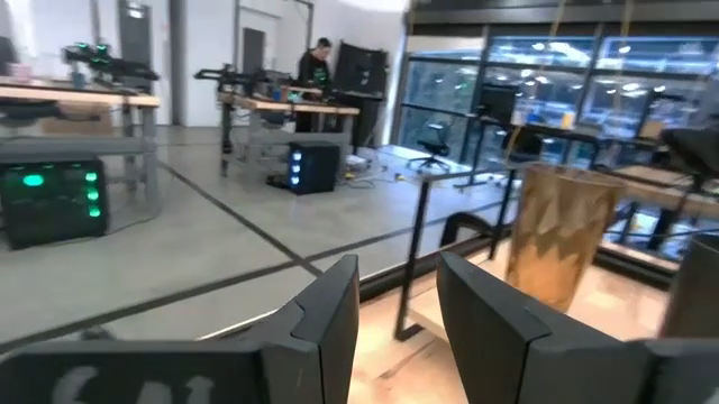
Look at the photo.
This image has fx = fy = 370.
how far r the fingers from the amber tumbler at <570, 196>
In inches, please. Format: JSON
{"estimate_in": 10.3}
